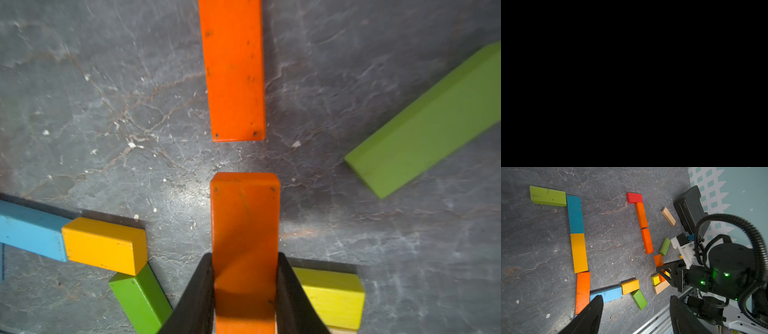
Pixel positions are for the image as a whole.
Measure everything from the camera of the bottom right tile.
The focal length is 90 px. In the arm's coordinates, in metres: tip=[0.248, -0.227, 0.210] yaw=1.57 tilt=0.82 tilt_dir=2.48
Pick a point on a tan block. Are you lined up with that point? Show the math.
Tan block: at (668, 216)
Spot straight below the gripper: (597, 277)
Error right in the picture: about 0.298 m
Error up in the picture: about 0.232 m
Picture right, in the arm's axes = (cos(yaw), sin(yaw)) = (cos(1.57), sin(1.57)) = (0.001, 1.000)
Picture up, in the arm's axes = (-sin(yaw), cos(yaw)) = (-1.000, 0.001)
Move = error right * picture right + error up * picture up = 0.298 * (0.001, 1.000) + 0.232 * (-1.000, 0.001) = (-0.232, 0.298) m
Target = tip + move = (0.248, -0.227) + (-0.232, 0.298) = (0.016, 0.071) m
Distance to move = sqrt((-0.232)^2 + 0.298^2) = 0.378 m
Lined up (within 0.02 m)? 0.378 >= 0.02, so no
